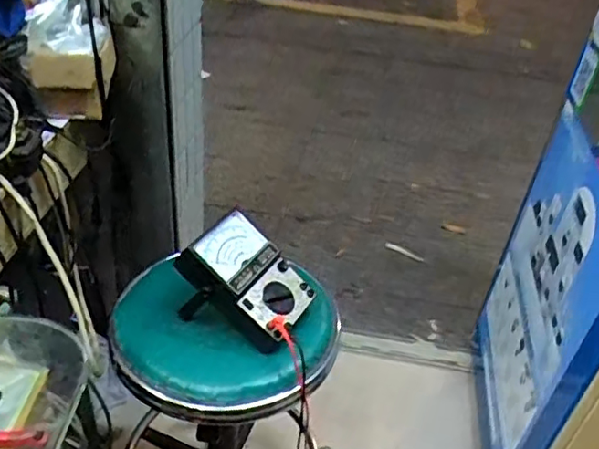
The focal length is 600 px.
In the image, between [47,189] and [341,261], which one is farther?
[341,261]

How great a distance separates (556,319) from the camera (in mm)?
931

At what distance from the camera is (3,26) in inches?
28.95

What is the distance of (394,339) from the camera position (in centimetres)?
151.8

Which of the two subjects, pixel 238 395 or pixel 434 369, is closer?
pixel 238 395

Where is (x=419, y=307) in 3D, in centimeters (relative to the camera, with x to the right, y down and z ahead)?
(34.3, 23.6, 172.5)

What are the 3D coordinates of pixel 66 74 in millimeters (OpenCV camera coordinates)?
(-284, -183, 736)

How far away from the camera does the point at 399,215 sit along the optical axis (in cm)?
201.9

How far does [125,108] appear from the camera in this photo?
903 millimetres

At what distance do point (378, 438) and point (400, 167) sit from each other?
55.46 inches

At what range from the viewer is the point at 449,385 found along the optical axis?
140.5 centimetres

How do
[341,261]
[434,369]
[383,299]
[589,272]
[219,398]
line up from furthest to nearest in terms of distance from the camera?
[341,261] > [383,299] > [434,369] > [589,272] > [219,398]

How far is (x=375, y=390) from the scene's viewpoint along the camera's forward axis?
135.0cm

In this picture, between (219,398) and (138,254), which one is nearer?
(219,398)

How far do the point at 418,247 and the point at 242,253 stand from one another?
1231 mm

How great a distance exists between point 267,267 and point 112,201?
0.39 meters

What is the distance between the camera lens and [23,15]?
0.73 meters

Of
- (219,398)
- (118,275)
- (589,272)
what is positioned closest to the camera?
(219,398)

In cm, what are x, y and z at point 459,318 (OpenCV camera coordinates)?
(46.2, 27.0, 173.9)

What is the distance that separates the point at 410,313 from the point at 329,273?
1.486 feet

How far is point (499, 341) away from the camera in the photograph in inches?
47.88

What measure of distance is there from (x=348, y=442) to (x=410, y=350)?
0.31 meters

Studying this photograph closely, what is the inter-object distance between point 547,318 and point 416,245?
37.50 inches
